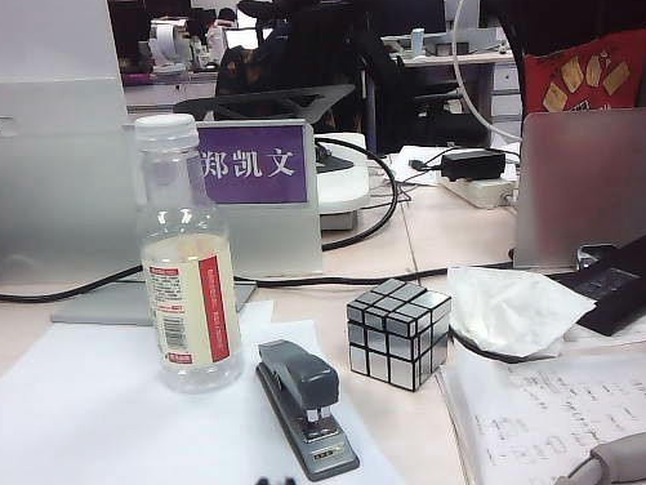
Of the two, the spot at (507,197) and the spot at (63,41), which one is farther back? the spot at (507,197)
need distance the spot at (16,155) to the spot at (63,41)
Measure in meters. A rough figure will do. 0.17 m
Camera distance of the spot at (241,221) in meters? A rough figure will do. 0.62 m
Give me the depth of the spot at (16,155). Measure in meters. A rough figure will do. 0.62 m
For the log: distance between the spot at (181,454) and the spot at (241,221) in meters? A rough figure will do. 0.29 m
